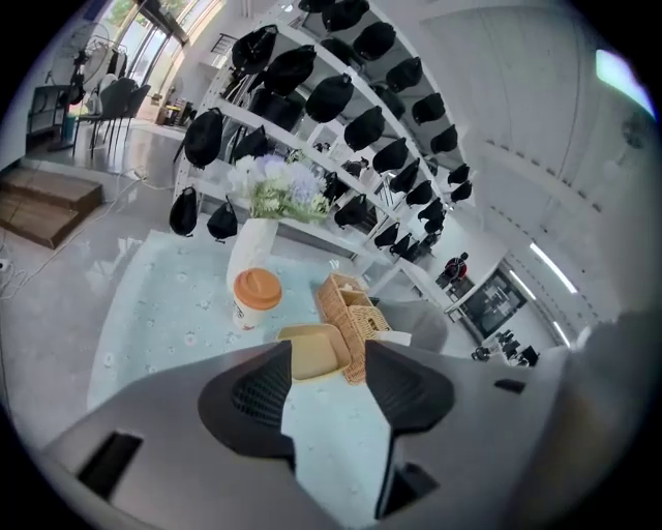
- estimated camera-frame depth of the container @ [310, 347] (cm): 35
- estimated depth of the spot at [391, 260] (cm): 160
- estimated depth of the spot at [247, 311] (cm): 24
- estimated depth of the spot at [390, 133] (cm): 77
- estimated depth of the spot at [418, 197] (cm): 107
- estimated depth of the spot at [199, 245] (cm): 36
